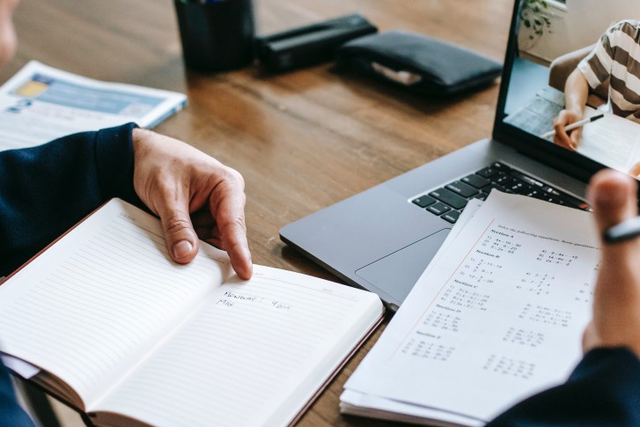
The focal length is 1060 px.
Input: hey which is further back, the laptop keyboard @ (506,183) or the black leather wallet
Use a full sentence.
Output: As for the laptop keyboard @ (506,183) and the black leather wallet, the farther away is the black leather wallet.
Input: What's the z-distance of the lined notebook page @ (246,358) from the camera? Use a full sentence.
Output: From the lens, the lined notebook page @ (246,358) is about 651 millimetres away.
